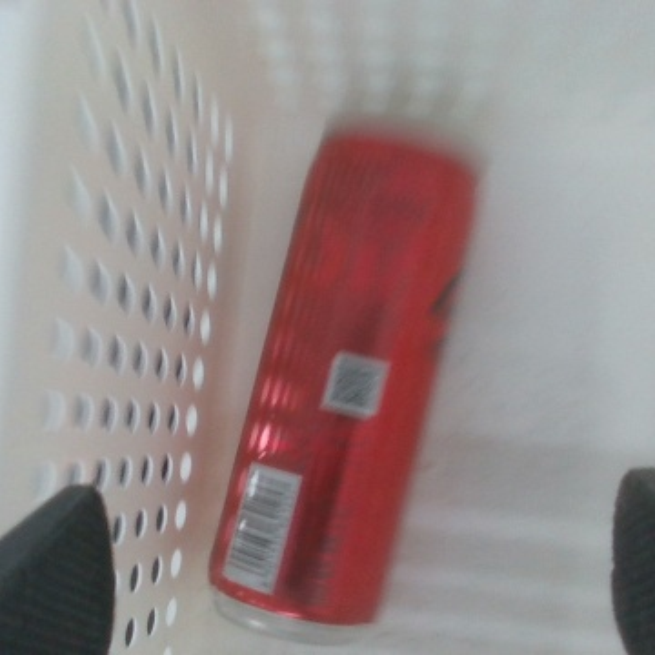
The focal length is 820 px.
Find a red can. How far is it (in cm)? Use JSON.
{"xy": [337, 412], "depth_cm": 22.5}
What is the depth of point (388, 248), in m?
0.23
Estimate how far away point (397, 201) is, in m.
0.23
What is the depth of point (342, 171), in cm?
23.8
